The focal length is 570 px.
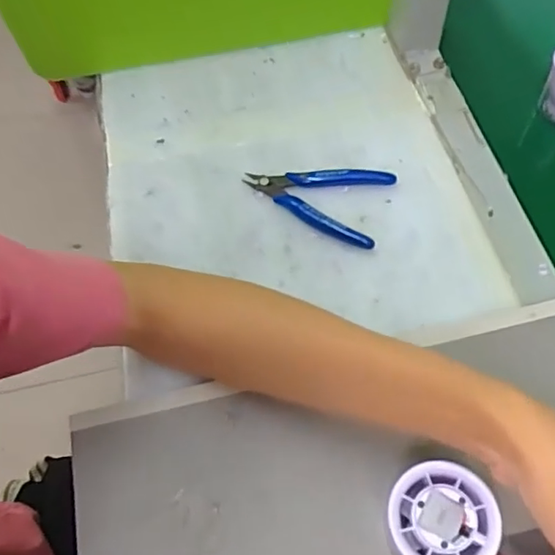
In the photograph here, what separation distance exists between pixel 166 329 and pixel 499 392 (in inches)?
7.79

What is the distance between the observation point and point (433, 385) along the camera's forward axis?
0.30 metres

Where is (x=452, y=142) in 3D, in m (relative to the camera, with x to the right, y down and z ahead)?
(0.157, -0.121, 0.514)

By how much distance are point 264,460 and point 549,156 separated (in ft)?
1.31

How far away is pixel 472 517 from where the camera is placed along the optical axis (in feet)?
1.01

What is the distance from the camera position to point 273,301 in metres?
0.35

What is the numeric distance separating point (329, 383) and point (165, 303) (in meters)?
0.11

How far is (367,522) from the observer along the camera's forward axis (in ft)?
1.19

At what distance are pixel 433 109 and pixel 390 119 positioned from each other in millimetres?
47

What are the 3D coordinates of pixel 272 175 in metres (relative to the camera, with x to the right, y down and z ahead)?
(-0.004, -0.089, 0.496)

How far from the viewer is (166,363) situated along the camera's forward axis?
403 millimetres

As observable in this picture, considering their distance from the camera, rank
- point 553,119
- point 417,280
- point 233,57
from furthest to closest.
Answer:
point 233,57, point 553,119, point 417,280

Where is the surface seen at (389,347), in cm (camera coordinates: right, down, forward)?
(6.2, 3.9, 31.6)

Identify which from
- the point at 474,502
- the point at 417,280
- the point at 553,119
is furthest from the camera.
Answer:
the point at 553,119

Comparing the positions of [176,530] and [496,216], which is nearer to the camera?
[176,530]

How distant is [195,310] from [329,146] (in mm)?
222

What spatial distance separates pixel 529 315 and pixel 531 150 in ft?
0.74

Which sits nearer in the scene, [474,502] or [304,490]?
[474,502]

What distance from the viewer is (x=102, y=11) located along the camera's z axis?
2.534ft

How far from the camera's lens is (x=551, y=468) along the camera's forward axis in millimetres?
266

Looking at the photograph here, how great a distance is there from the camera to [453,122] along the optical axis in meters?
0.53

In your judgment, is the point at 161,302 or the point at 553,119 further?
the point at 553,119

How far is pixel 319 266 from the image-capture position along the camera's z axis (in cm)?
45.3
